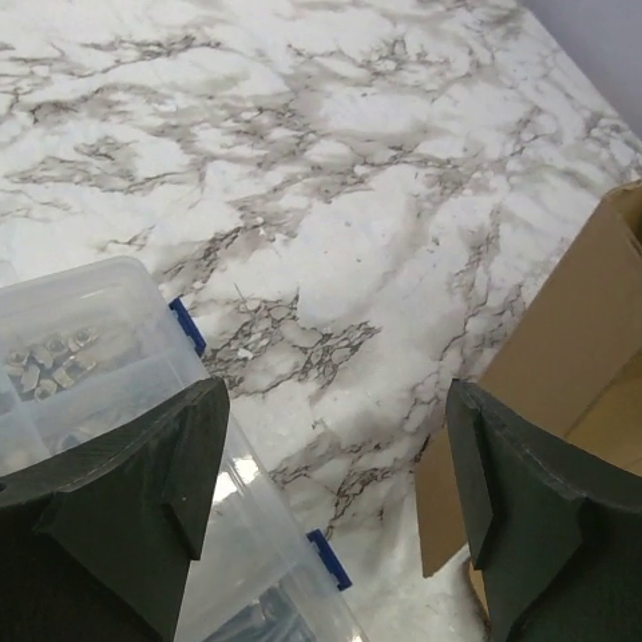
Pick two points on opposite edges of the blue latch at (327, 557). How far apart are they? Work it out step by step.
Physical size ≈ 2.6 cm
Endpoints: (312, 532), (346, 588)
Apparent size = √((346 - 312)² + (588 - 532)²) = 66 px
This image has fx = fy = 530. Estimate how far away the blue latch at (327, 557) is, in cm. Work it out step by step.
Depth = focal length · physical size / apparent size = 530 · 2.6 / 66 = 20.9 cm
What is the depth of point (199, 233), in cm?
30.9
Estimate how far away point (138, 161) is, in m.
0.312
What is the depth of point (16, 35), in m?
0.315
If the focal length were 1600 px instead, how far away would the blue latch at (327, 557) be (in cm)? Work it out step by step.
Depth = focal length · physical size / apparent size = 1600 · 2.6 / 66 = 63.0 cm
